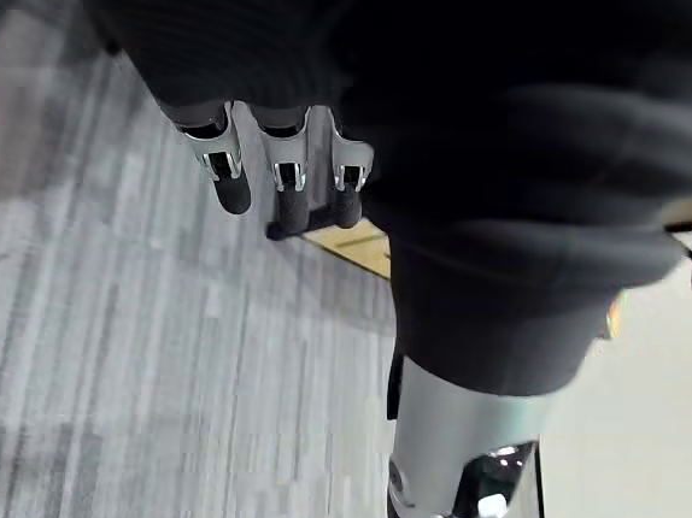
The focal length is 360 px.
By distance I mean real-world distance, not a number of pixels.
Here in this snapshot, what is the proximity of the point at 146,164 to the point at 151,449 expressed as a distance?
0.495 meters

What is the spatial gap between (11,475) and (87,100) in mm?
562

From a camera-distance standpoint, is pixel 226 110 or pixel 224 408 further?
pixel 224 408

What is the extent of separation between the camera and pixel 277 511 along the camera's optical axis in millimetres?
768

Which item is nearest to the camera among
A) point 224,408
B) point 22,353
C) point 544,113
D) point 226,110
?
point 544,113

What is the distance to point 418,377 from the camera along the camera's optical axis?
0.206ft

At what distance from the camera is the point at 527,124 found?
64 millimetres

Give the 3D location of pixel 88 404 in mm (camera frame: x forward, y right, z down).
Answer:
(548, -376, 214)

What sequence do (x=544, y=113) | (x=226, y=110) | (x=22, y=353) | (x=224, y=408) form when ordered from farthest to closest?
1. (x=224, y=408)
2. (x=22, y=353)
3. (x=226, y=110)
4. (x=544, y=113)

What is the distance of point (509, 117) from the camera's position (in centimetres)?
6.5

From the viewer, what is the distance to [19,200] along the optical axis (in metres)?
0.539

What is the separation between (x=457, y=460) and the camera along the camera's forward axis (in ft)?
0.208

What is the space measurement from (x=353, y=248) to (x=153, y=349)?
21.40 inches

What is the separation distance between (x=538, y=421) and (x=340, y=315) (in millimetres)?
968

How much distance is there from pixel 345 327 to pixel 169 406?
1.628 ft

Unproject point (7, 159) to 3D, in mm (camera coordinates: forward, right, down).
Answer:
(537, -473, -138)

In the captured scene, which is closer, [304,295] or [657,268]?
[657,268]

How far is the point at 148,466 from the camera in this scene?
594mm

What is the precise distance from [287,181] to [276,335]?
0.743 meters

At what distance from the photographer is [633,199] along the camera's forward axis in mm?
66

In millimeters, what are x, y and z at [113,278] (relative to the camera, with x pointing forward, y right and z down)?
(611, -375, 33)

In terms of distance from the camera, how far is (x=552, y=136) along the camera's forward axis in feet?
0.207

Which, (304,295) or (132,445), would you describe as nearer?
(132,445)
